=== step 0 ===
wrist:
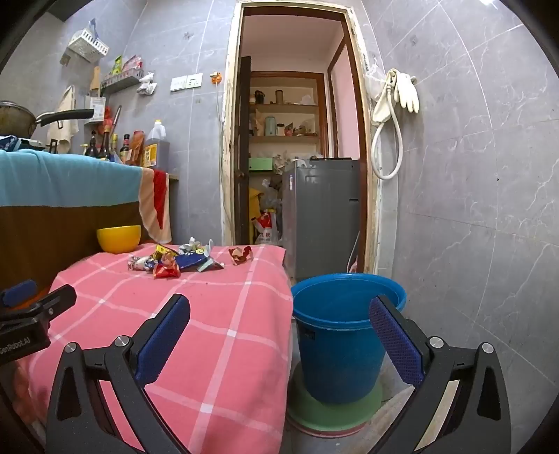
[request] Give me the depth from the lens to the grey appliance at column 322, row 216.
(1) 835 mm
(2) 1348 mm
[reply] 2
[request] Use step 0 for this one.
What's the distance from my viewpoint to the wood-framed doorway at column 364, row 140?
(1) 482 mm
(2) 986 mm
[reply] 2
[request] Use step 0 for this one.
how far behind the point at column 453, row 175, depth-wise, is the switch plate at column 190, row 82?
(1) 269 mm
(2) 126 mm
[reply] 1
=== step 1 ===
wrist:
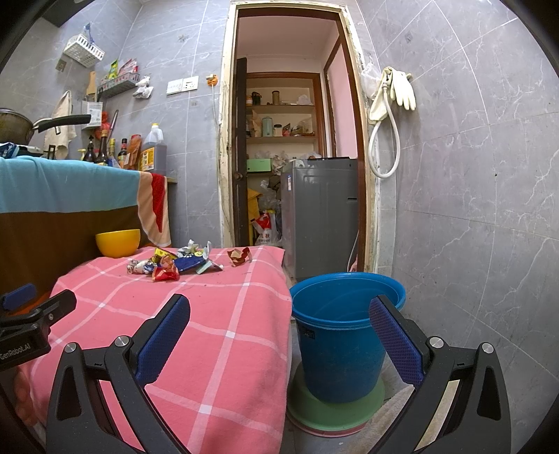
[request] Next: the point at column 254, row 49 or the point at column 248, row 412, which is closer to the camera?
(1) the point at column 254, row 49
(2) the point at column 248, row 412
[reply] 2
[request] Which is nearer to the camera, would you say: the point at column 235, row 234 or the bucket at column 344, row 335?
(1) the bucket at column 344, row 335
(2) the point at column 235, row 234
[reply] 1
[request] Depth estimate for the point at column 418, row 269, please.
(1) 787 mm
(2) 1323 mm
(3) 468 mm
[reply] 1
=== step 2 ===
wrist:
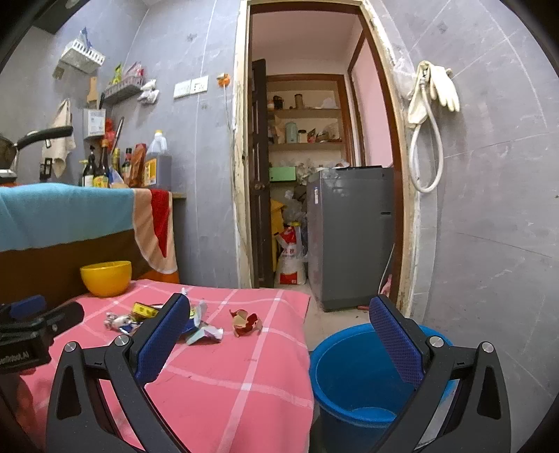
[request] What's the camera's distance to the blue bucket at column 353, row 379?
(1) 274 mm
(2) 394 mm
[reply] 2
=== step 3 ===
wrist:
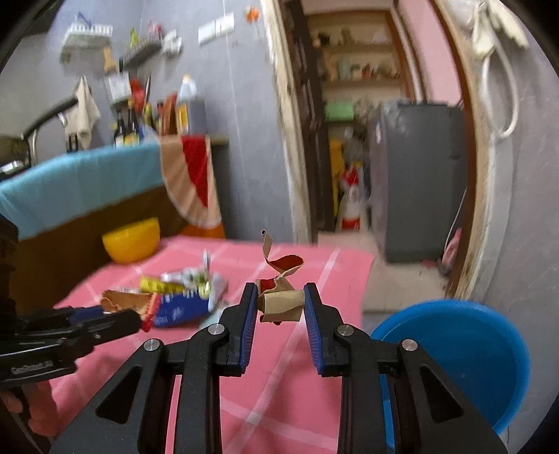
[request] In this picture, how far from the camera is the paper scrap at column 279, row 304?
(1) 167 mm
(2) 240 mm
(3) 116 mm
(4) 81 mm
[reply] 3
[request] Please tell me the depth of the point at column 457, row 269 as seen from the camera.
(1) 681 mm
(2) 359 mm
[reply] 1
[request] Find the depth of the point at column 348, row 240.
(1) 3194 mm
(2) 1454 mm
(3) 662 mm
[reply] 2
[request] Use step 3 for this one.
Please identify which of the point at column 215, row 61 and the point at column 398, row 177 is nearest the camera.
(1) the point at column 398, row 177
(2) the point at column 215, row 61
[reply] 2
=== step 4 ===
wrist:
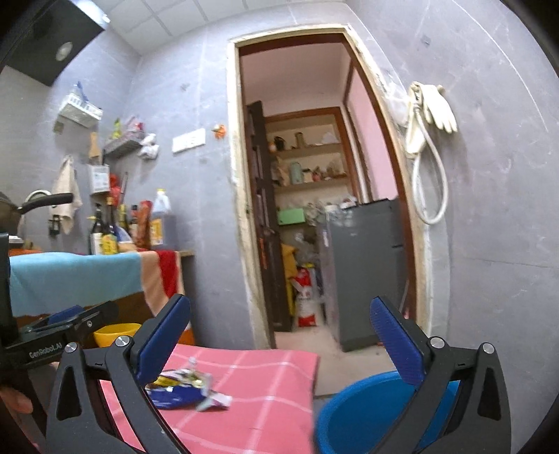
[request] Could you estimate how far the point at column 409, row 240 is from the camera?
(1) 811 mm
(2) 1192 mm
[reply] 1
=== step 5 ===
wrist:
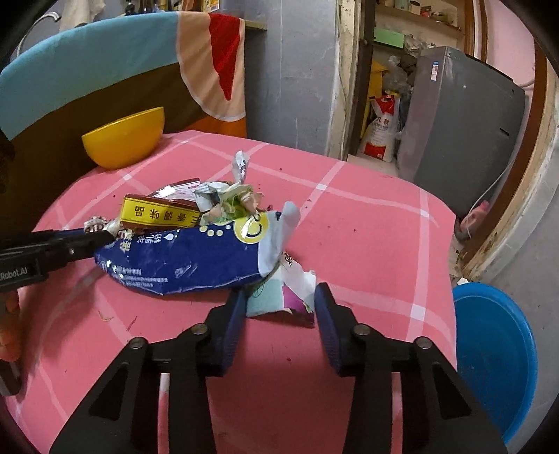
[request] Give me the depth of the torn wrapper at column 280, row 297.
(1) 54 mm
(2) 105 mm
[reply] 2
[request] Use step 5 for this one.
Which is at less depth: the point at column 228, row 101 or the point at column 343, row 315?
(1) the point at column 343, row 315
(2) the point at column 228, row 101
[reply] 1
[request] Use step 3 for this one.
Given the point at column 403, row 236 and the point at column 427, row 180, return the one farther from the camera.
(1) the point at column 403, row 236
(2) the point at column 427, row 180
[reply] 1
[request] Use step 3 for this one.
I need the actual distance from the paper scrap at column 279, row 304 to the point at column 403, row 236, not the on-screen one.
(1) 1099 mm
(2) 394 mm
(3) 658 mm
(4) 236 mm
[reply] 1
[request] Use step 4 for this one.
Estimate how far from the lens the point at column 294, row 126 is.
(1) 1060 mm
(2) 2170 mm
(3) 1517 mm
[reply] 2
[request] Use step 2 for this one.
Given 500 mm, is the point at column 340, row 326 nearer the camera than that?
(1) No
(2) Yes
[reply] 1
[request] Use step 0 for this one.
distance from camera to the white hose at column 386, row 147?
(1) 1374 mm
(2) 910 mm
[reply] 2
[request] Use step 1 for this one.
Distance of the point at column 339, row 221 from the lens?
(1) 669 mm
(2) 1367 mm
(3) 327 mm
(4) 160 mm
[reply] 2
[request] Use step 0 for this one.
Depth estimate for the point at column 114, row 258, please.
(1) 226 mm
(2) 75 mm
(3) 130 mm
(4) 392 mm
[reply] 4
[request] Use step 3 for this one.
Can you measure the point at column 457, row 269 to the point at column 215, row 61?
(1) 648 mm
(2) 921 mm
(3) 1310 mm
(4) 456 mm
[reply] 3
